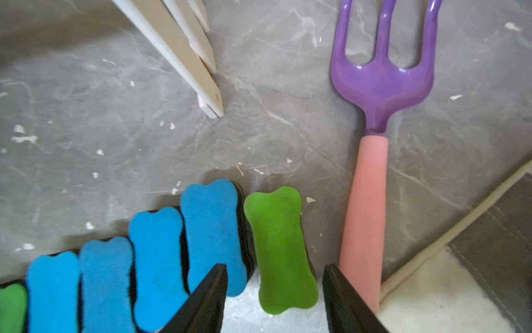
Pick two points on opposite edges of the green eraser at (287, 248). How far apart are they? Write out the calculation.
Physical size ≈ 3.1 cm
Edge pixels: (256, 254), (305, 245)
Size in pixels = √((305 - 256)² + (254 - 245)²) = 50 px
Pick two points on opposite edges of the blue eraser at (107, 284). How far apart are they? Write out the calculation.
Physical size ≈ 3.3 cm
Edge pixels: (82, 286), (129, 284)
Size in pixels = √((129 - 82)² + (286 - 284)²) = 47 px
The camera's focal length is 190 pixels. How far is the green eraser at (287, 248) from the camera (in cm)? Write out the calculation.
Depth = focal length × physical size / size in pixels = 190 × 3.1 / 50 = 11.8 cm
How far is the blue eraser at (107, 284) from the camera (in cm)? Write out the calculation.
Depth = focal length × physical size / size in pixels = 190 × 3.3 / 47 = 13.3 cm
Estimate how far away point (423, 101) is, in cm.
14.0
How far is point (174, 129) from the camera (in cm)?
15.3
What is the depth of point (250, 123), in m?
0.149
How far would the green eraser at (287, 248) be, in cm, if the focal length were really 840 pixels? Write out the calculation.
Depth = focal length × physical size / size in pixels = 840 × 3.1 / 50 = 52.1 cm
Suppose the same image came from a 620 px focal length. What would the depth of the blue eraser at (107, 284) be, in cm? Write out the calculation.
Depth = focal length × physical size / size in pixels = 620 × 3.3 / 47 = 43.5 cm
